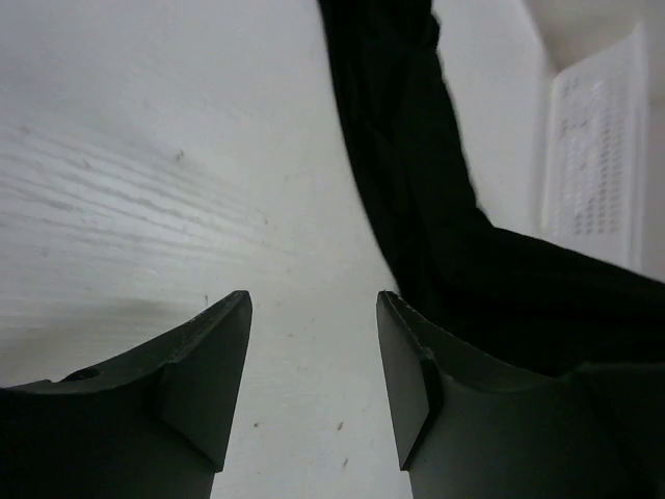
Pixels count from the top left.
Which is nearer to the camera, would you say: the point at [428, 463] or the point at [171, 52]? Of the point at [428, 463] and the point at [171, 52], the shallower in depth is the point at [428, 463].
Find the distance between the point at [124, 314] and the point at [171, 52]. From the point at [124, 314] to the point at [171, 52] it is 11 cm.
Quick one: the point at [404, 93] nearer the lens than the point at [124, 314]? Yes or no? No
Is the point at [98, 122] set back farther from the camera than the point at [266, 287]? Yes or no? No
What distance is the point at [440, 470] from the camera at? The point at [440, 470] lies at roughly 8 cm from the camera.
